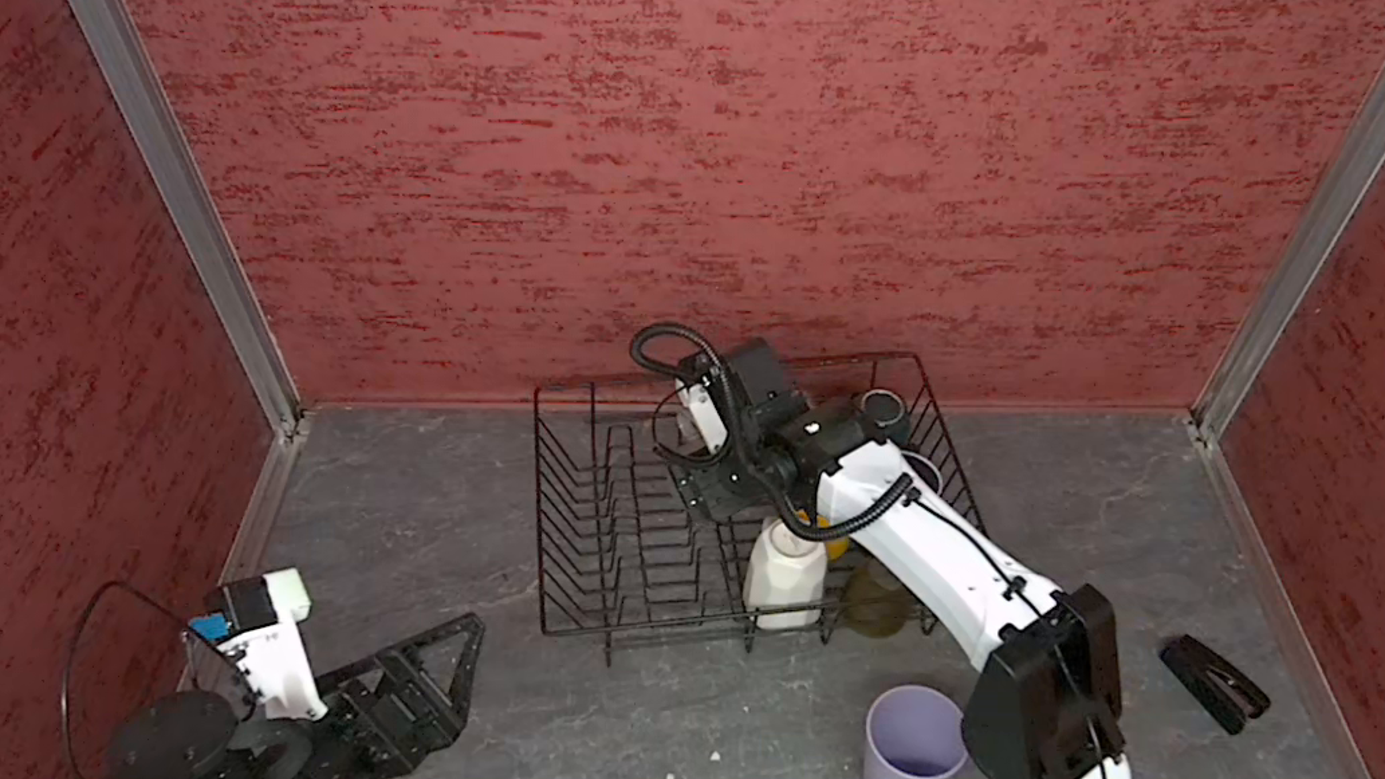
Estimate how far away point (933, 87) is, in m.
0.94
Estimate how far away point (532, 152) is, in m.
0.99
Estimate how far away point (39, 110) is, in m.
0.81
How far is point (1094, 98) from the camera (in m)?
0.95
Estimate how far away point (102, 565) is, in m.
0.90
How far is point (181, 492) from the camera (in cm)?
104.2
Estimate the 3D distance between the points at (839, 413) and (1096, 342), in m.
0.62
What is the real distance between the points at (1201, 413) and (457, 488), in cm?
95.6
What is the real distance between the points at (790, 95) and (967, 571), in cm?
53.4
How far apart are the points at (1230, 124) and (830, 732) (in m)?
0.73
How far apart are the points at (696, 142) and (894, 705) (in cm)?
58.5
